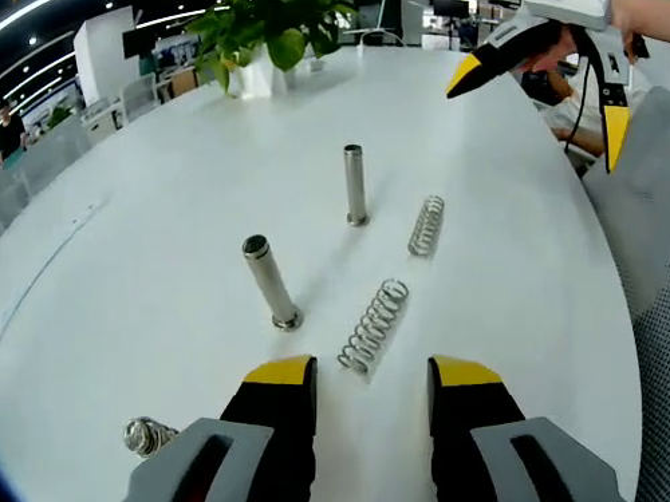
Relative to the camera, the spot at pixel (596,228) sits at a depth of seventeen centimetres.
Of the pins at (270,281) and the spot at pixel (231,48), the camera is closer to the pins at (270,281).
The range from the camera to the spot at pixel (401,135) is thirty-one centimetres.
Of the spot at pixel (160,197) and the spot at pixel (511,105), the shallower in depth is the spot at pixel (160,197).
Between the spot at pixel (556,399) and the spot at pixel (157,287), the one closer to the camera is the spot at pixel (556,399).
